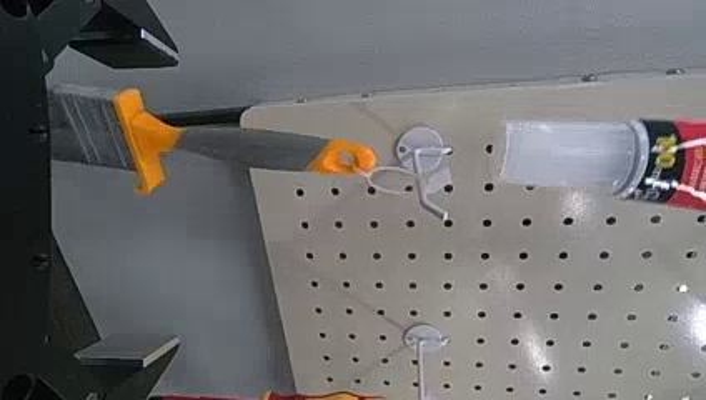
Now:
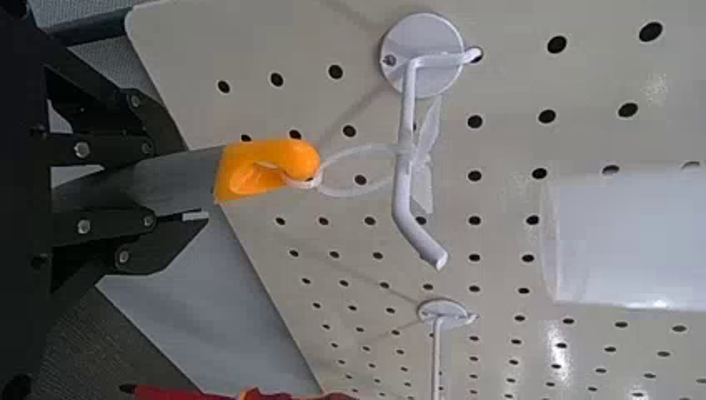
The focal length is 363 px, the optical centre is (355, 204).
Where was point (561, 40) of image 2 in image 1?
[492, 147]
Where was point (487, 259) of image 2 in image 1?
[456, 287]
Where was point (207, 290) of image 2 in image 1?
[215, 333]
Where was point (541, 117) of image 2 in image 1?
[486, 187]
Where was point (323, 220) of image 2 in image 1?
[343, 255]
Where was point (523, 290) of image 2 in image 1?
[481, 314]
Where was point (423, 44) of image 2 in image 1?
[421, 141]
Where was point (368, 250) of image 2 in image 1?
[373, 281]
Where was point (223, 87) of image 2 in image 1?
hidden
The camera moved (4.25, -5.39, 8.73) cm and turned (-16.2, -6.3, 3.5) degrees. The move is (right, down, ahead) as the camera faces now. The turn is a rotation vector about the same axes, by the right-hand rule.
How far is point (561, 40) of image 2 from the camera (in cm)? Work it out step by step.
In image 1: (492, 147)
Lens distortion: small
With the camera's turn undone = (492, 147) rotated by (16.2, 6.3, -3.5) degrees = (549, 16)
Shift in y = 16 - 40 = -24 px
Pixels from centre = 16 - 204 = -188 px
Depth = (focal length * move down - pixels from centre * move ahead) / shift = (363 * (-5.39) - (-188) * 8.73) / (-24) = (-1956.57 - (-1641.24)) / (-24) = -315.33 / (-24) = 13.1 cm
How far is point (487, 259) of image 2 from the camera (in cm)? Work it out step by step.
In image 1: (456, 287)
Lens distortion: small
With the camera's turn undone = (456, 287) rotated by (16.2, 6.3, -3.5) degrees = (500, 176)
Shift in y = 176 - 259 = -83 px
Pixels from centre = 176 - 204 = -28 px
Depth = (focal length * move down - pixels from centre * move ahead) / shift = (363 * (-5.39) - (-28) * 8.73) / (-83) = (-1956.57 - (-244.44)) / (-83) = -1712.13 / (-83) = 20.6 cm
